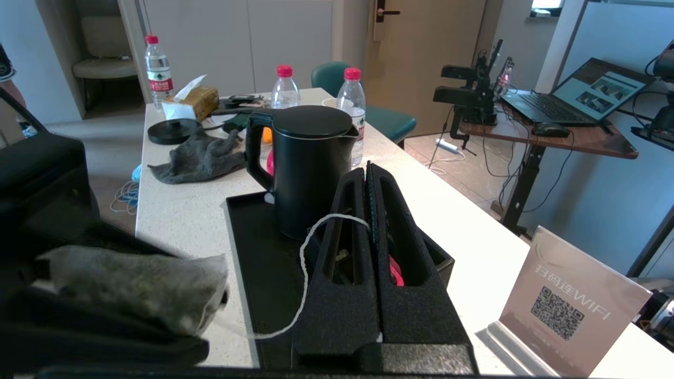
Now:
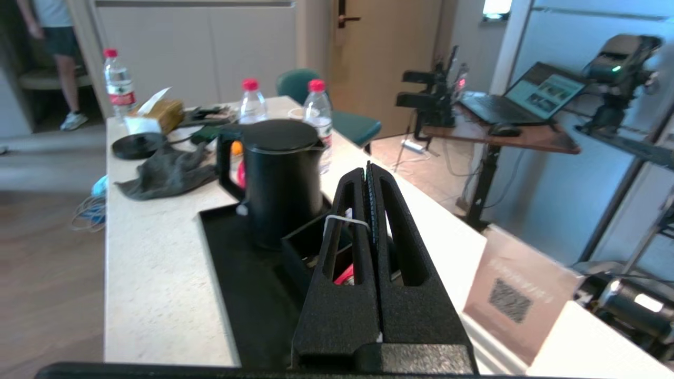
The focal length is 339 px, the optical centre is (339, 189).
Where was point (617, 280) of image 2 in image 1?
[673, 300]
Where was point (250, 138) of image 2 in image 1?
[281, 122]
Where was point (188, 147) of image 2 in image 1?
[220, 134]
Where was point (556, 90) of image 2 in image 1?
[612, 89]
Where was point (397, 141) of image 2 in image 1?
[432, 140]
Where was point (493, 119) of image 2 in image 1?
[537, 118]
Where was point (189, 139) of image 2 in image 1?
[222, 126]
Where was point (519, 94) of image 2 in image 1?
[568, 92]
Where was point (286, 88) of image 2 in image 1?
[321, 80]
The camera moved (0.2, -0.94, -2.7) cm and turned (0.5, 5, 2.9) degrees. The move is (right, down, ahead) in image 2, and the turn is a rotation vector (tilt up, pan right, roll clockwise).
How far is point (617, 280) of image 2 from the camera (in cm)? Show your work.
In image 1: (673, 300)
Lens distortion: small
Without the rotation = (673, 300) rotated by (-0.5, -5, -2.9) degrees = (625, 280)
Shift in x = 625 − 617 = 8 px, too small to triangulate
Estimated depth ≈ 96.6 cm
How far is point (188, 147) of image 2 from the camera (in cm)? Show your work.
In image 1: (220, 134)
Lens distortion: small
Without the rotation = (220, 134) rotated by (-0.5, -5, -2.9) degrees = (183, 142)
Shift in x = 183 − 188 = -5 px, too small to triangulate
Estimated depth ≈ 90.6 cm
